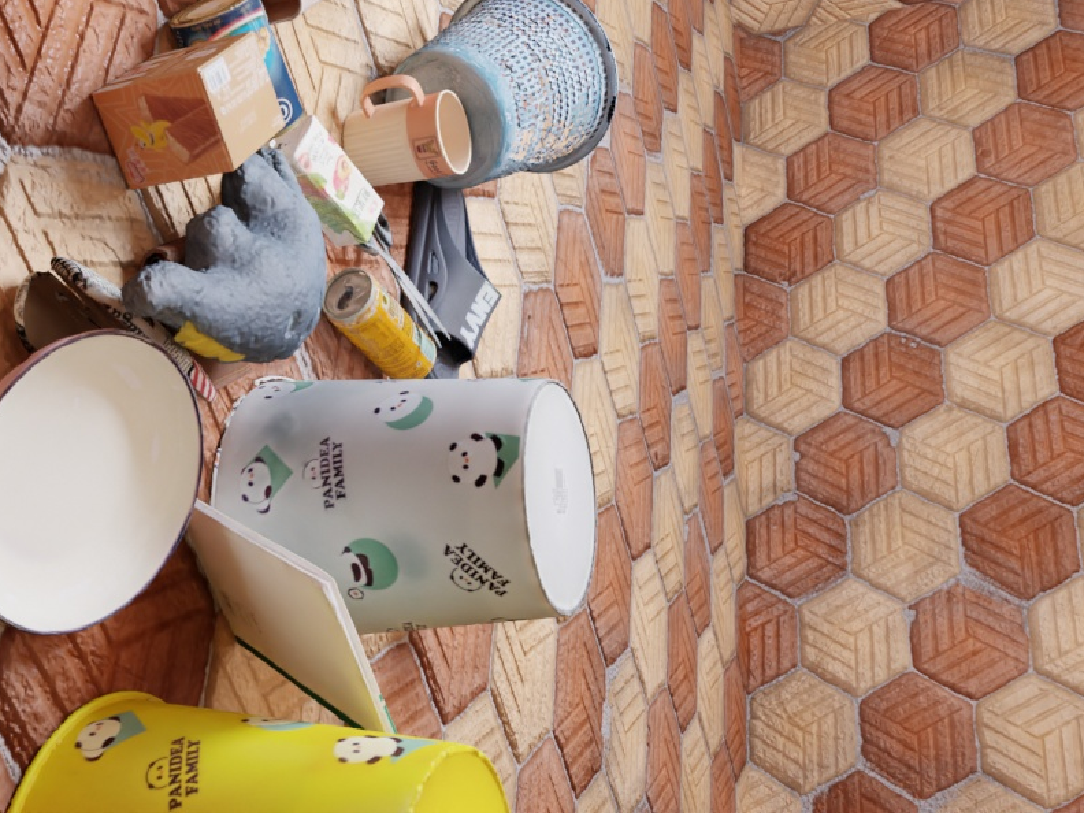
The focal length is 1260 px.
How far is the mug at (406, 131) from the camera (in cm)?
124.5
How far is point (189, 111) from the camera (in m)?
0.89
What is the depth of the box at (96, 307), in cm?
84.0
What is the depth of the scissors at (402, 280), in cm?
123.6
